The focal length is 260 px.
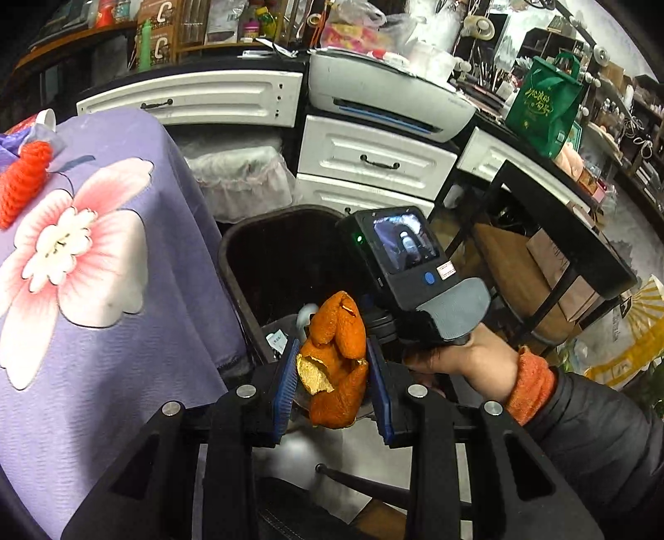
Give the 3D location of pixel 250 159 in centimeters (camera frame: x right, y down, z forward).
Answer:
(-21.8, -31.6, 59.7)

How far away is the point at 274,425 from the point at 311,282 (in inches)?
18.25

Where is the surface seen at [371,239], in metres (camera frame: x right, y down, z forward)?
(0.028, -0.028, 0.180)

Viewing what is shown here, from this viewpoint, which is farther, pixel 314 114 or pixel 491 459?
pixel 314 114

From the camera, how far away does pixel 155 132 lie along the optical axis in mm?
166

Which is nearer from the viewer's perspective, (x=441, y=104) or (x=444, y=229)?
(x=441, y=104)

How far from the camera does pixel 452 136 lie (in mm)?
551

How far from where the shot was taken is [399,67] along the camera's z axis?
0.398m

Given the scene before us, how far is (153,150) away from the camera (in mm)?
145

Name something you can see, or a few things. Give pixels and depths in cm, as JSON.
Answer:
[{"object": "dark bin", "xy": [265, 232], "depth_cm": 38.2}, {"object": "bin stand white drawers", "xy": [373, 162], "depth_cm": 63.4}, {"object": "purple cloth", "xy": [124, 249], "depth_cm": 9.0}]

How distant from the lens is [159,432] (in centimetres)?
5.2

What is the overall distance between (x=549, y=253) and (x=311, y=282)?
0.743m

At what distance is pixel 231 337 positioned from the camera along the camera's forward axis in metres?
0.255

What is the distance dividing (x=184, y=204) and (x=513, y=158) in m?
0.868

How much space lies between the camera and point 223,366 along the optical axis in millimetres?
246

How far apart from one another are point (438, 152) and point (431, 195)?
0.150m

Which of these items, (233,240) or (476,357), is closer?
(476,357)

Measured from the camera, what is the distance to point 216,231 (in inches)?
15.38
